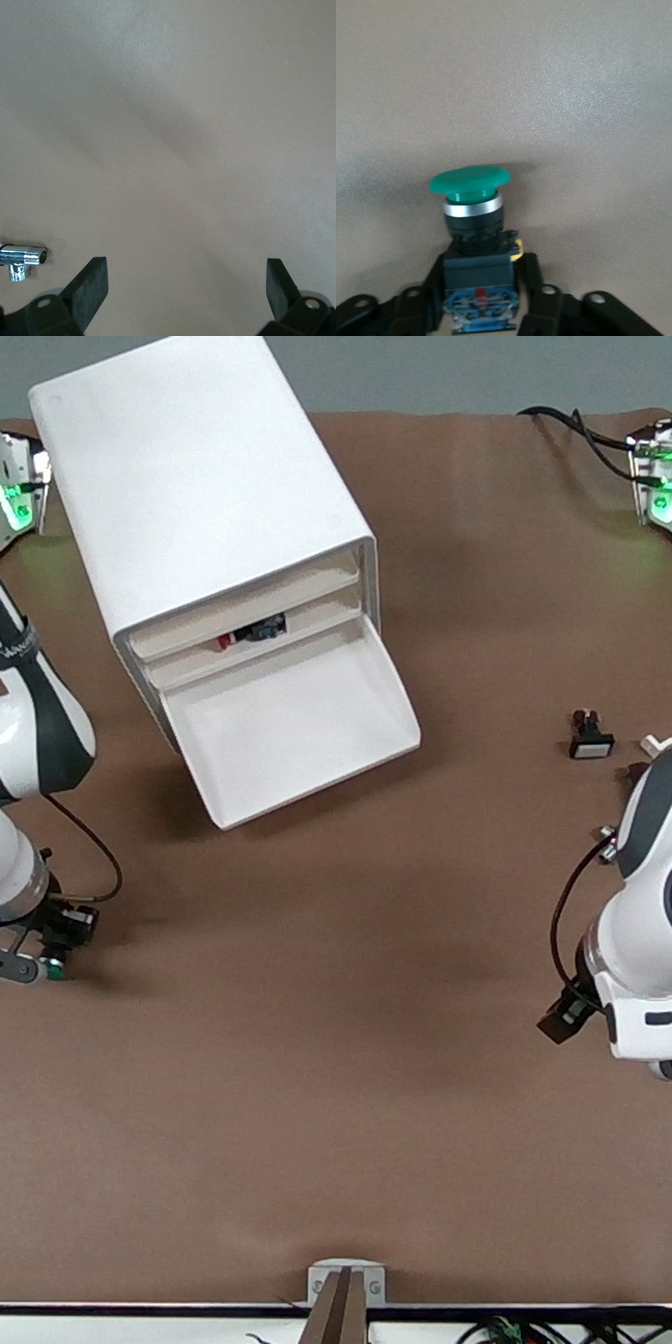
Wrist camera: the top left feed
In the gripper's forward direction, the gap from the tips to the small chrome pipe fitting seen at (x=14, y=256) measures 12.5 cm.
